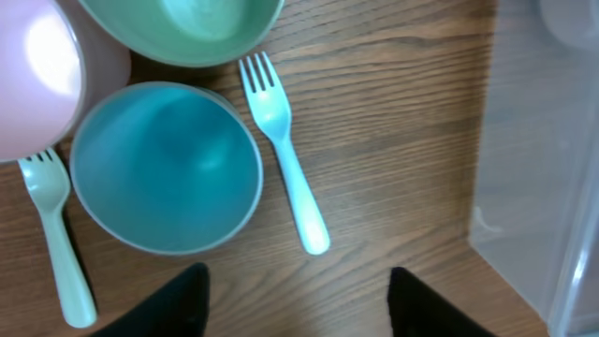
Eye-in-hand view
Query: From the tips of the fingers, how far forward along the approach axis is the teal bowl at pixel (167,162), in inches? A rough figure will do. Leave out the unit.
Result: 4
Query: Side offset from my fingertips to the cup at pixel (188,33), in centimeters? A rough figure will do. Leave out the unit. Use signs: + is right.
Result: -7
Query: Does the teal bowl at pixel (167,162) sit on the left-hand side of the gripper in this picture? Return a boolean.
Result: true
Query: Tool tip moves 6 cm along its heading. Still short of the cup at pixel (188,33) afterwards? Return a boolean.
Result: true
